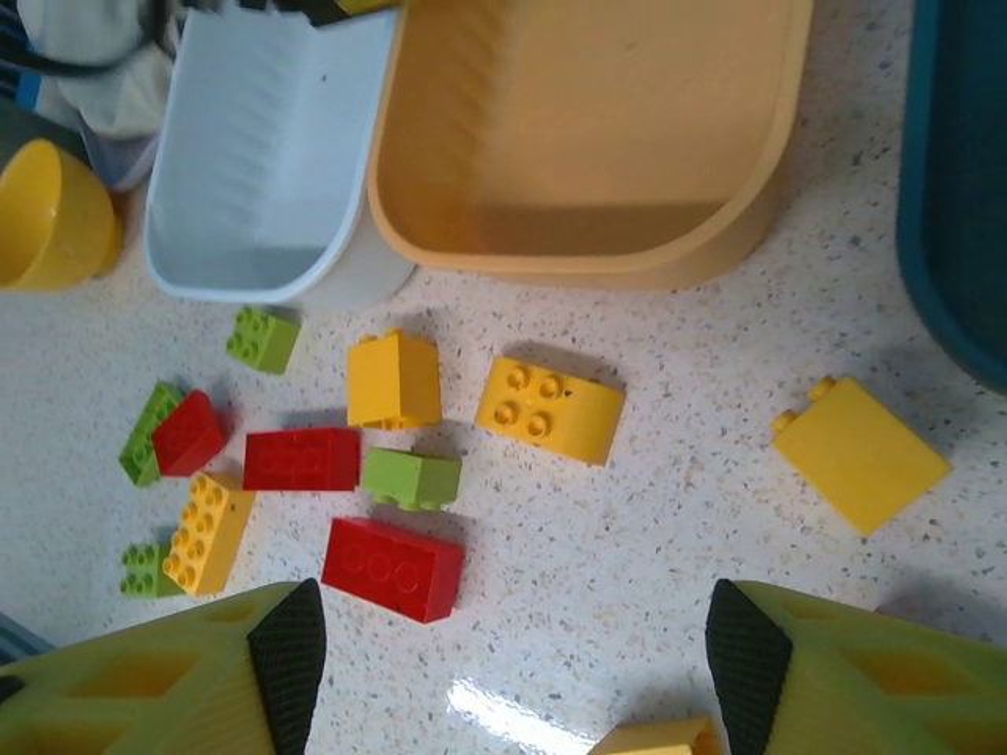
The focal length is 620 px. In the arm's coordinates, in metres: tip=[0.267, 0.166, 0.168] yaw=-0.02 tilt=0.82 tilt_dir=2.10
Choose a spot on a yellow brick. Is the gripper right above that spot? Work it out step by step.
Yellow brick: pixel (551, 409)
Spot straight below the gripper: (720, 554)
Gap right in the image ≈ -0.057 m
Gap up in the image ≈ 0.057 m
Image right, in the arm's axes = (cos(yaw), sin(yaw)) = (cos(-0.02), sin(-0.02)) = (1.000, -0.020)
Image up, in the arm's axes = (-sin(yaw), cos(yaw)) = (0.020, 1.000)
Move = gap right * image right + gap up * image up = -0.057 * (1.000, -0.020) + 0.057 * (0.020, 1.000) = (-0.056, 0.058) m
New position = tip + move = (0.267, 0.166) + (-0.056, 0.058) = (0.211, 0.224) m
Distance to move = sqrt((-0.056)^2 + 0.058^2) = 0.081 m
Lined up (within 0.02 m)? 0.081 >= 0.02, so no
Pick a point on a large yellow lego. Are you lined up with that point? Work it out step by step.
Large yellow lego: pixel (847, 444)
Spot straight below the gripper: (720, 554)
Gap right in the image ≈ 0.046 m
Gap up in the image ≈ 0.035 m
Image right, in the arm's axes = (cos(yaw), sin(yaw)) = (cos(-0.02), sin(-0.02)) = (1.000, -0.020)
Image up, in the arm's axes = (-sin(yaw), cos(yaw)) = (0.020, 1.000)
Move = gap right * image right + gap up * image up = 0.046 * (1.000, -0.020) + 0.035 * (0.020, 1.000) = (0.047, 0.034) m
New position = tip + move = (0.267, 0.166) + (0.047, 0.034) = (0.314, 0.200) m
Distance to move = sqrt(0.047^2 + 0.034^2) = 0.058 m
Lined up (within 0.02 m)? 0.058 >= 0.02, so no
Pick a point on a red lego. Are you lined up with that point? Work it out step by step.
Red lego: pixel (386, 565)
Spot straight below the gripper: (720, 554)
Gap right in the image ≈ -0.140 m
Gap up in the image ≈ -0.006 m
Image right, in the arm's axes = (cos(yaw), sin(yaw)) = (cos(-0.02), sin(-0.02)) = (1.000, -0.020)
Image up, in the arm's axes = (-sin(yaw), cos(yaw)) = (0.020, 1.000)
Move = gap right * image right + gap up * image up = -0.140 * (1.000, -0.020) + (-0.006) * (0.020, 1.000) = (-0.140, -0.003) m
New position = tip + move = (0.267, 0.166) + (-0.140, -0.003) = (0.127, 0.163) m
Distance to move = sqrt((-0.140)^2 + (-0.003)^2) = 0.140 m
Lined up (within 0.02 m)? 0.140 >= 0.02, so no
